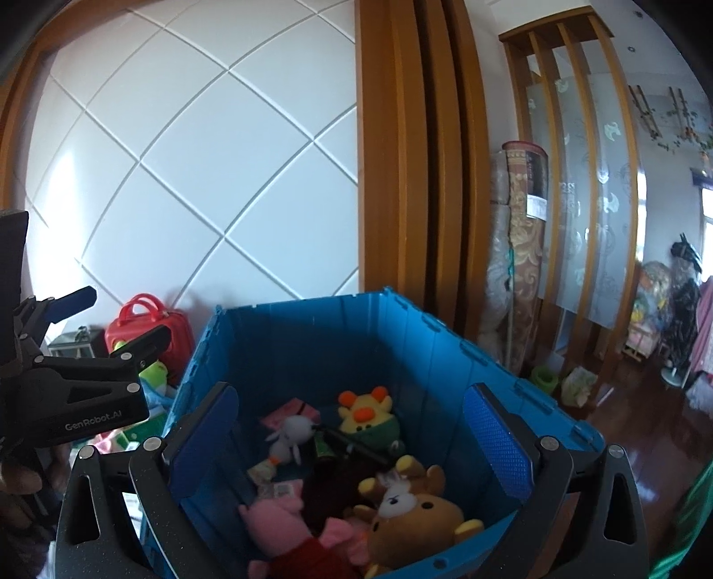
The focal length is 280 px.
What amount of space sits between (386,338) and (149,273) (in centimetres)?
77.3

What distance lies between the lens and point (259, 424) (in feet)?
1.847

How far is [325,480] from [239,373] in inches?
11.30

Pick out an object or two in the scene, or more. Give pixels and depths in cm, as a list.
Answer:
- yellow duck [366, 409]: 52.7 cm
- small white doll [290, 432]: 49.5 cm
- pink pig [290, 530]: 27.3 cm
- brown bear [414, 511]: 23.9 cm

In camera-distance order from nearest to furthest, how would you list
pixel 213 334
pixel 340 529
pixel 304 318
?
pixel 340 529 → pixel 213 334 → pixel 304 318

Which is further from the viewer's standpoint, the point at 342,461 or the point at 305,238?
the point at 305,238

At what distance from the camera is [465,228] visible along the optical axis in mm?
899

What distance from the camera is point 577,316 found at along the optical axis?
3.202ft

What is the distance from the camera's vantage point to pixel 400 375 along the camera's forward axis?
0.558m

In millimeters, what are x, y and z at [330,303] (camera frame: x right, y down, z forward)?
(-50, 0, 621)

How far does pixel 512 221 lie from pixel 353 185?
2.180 feet

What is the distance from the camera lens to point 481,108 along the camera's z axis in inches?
29.36

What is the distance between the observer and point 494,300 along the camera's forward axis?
0.986 metres

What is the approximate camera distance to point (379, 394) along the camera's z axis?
0.596 metres

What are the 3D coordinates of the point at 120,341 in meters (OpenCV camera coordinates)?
(-0.653, 0.109, 0.561)

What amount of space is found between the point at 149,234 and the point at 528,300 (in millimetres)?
1452

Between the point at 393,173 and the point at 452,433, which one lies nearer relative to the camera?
the point at 452,433

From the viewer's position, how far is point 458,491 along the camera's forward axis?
338 millimetres
